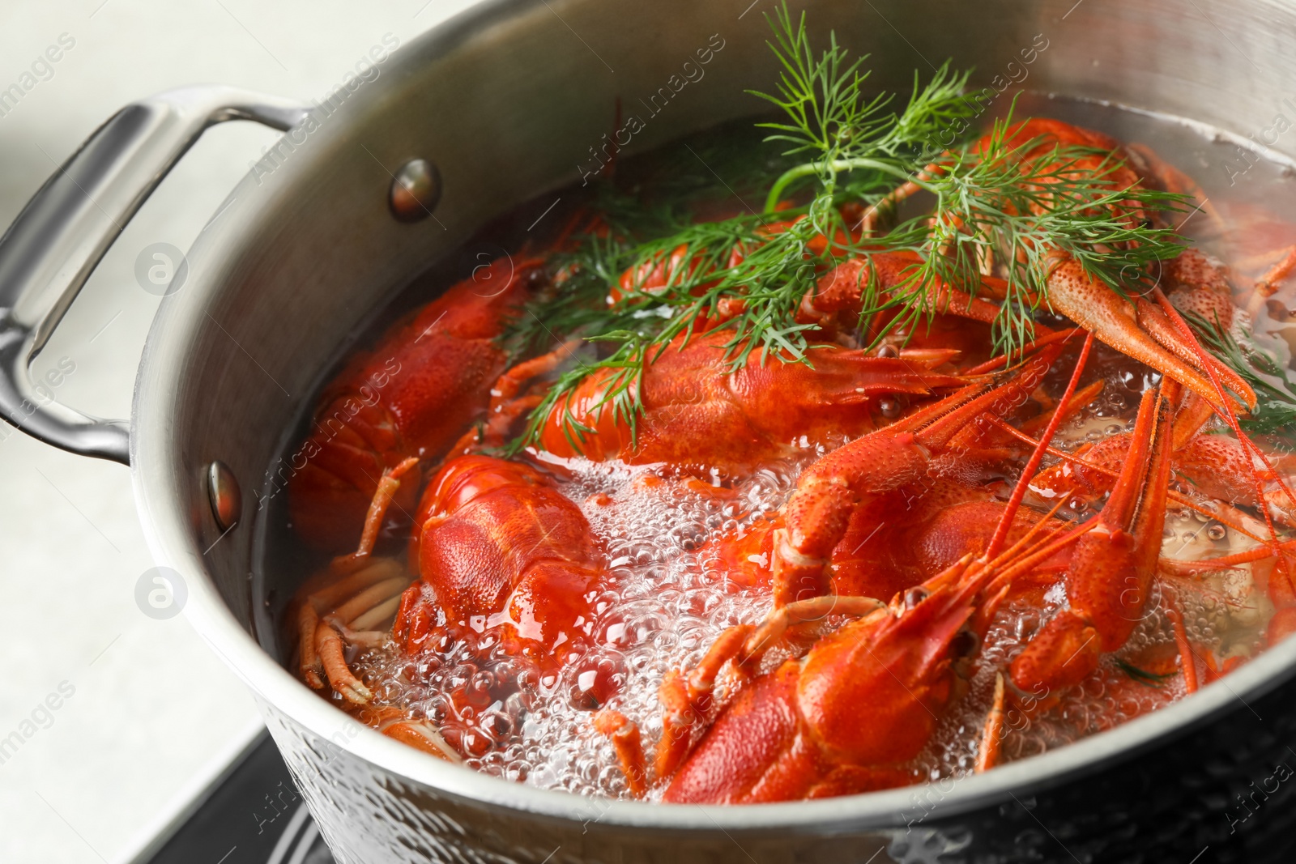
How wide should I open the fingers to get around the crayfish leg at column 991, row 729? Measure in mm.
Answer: The crayfish leg at column 991, row 729: about 3 mm.
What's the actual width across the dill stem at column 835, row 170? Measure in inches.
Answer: About 0.1 in.
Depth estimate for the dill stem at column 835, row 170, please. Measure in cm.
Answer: Somewhere near 35.5 cm.
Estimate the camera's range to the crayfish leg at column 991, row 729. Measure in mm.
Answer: Around 284 mm.
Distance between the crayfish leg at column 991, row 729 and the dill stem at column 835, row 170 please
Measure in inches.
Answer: They're about 5.0 in apart.
